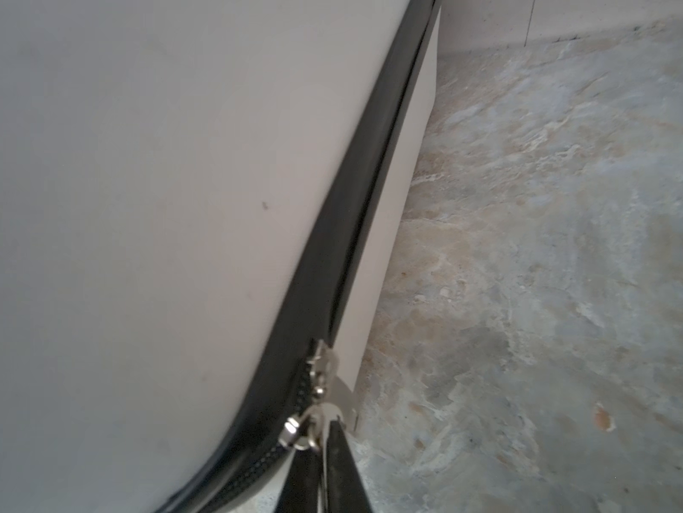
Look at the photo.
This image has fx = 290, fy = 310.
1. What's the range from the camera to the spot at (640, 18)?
roughly 302 millimetres
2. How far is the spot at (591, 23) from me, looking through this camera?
roughly 315 millimetres
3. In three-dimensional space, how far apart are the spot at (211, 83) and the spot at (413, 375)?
roughly 175 millimetres
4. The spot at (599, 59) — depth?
roughly 274 millimetres
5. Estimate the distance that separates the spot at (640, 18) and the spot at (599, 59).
roughly 76 millimetres
